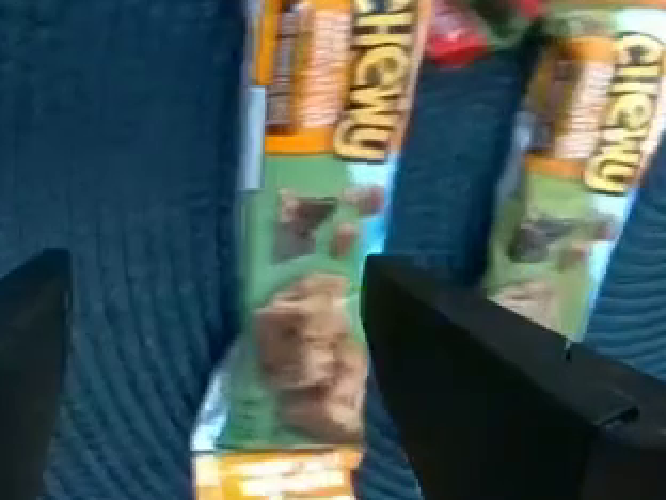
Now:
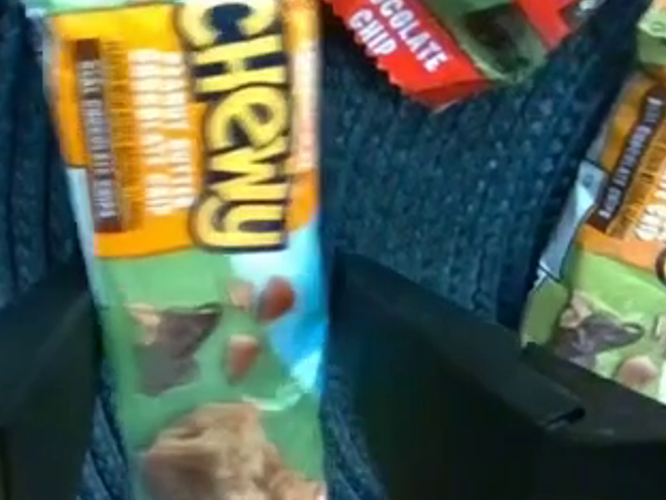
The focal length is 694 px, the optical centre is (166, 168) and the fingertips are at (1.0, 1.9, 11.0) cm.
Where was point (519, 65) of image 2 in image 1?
[510, 34]
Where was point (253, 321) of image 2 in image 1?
[355, 214]
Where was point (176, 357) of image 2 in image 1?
[300, 235]
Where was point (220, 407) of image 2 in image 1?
[322, 277]
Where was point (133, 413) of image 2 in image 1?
[258, 275]
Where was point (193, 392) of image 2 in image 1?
[305, 263]
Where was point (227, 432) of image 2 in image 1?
[321, 299]
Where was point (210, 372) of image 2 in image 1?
[320, 250]
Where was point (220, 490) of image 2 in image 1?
[305, 348]
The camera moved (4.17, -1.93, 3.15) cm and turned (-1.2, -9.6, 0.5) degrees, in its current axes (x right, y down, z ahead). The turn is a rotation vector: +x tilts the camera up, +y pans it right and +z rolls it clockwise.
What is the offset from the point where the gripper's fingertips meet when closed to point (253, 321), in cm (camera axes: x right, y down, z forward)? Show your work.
Same point in image 1: (355, 214)
Lens distortion: small
Without the rotation = (355, 214) rotated by (1.2, 9.6, -0.5) degrees = (487, 200)
Parallax in x = 487 - 253 = 234 px
Pixels from centre = 487 - 166 = 321 px
Depth = (focal length * move right - pixels from centre * move ahead) / parallax = (694 * 4.17 - 321 * 3.15) / 234 = (2893.98 - 1011.15) / 234 = 1882.83 / 234 = 8.0 cm
Right of the camera = (x - centre x) * depth / focal length = (253 - 166) * 8.0 / 694 = 1.0 cm
Down from the camera = (y - centre y) * depth / focal length = (321 - 168) * 8.0 / 694 = 1.8 cm
Offset = (right, down, depth) - fingertips = (1.0, 1.8, 8.0) - (1.0, 1.9, 11.0) = (0.0, -0.1, -3.0) cm
Would the fingertips close on that exact spot? maybe
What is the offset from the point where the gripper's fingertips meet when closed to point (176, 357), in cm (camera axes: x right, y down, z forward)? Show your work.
Same point in image 1: (300, 235)
Lens distortion: small
Without the rotation = (300, 235) rotated by (1.2, 9.6, -0.5) degrees = (426, 221)
Parallax in x = 426 - 176 = 250 px
Pixels from centre = 426 - 166 = 260 px
Depth = (focal length * move right - pixels from centre * move ahead) / parallax = (694 * 4.17 - 260 * 3.15) / 250 = (2893.98 - 819) / 250 = 2074.98 / 250 = 8.3 cm
Right of the camera = (x - centre x) * depth / focal length = (176 - 166) * 8.3 / 694 = 0.1 cm
Down from the camera = (y - centre y) * depth / focal length = (357 - 168) * 8.3 / 694 = 2.3 cm
Offset = (right, down, depth) - fingertips = (0.1, 2.3, 8.3) - (1.0, 1.9, 11.0) = (-0.9, 0.4, -2.7) cm
Would the fingertips close on that exact spot? maybe
